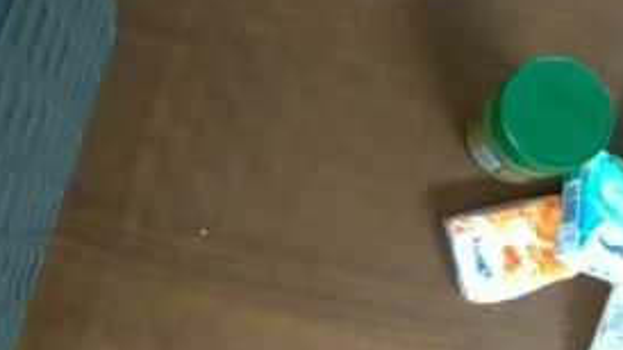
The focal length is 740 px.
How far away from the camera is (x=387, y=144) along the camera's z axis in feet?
1.65

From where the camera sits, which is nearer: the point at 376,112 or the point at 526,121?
the point at 526,121

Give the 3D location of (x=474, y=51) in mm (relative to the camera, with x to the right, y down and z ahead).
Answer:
(114, -87, 511)

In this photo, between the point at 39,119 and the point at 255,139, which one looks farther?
the point at 255,139

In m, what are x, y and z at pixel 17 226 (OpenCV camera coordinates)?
(-0.148, 0.025, 0.376)

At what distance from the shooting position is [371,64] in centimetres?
50.8

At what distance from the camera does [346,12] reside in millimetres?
512

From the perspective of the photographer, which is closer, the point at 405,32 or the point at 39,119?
the point at 39,119

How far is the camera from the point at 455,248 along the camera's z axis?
471mm

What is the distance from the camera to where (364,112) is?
0.50 meters

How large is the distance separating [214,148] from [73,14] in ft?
0.52

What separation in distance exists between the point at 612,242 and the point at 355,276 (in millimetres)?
163

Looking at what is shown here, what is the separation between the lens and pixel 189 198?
19.40 inches

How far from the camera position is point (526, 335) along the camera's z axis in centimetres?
48.9

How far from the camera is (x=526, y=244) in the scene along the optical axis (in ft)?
1.54

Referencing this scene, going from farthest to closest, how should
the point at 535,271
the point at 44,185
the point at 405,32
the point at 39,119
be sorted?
1. the point at 405,32
2. the point at 535,271
3. the point at 44,185
4. the point at 39,119

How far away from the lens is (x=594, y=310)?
0.49 m

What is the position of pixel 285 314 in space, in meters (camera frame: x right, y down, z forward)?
(-0.017, 0.090, 0.486)

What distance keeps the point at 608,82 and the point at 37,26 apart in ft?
1.25

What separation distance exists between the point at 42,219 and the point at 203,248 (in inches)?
4.12

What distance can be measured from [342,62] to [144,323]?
217 mm

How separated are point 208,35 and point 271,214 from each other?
131 millimetres

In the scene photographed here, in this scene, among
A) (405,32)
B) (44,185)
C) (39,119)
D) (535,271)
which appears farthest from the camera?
(405,32)
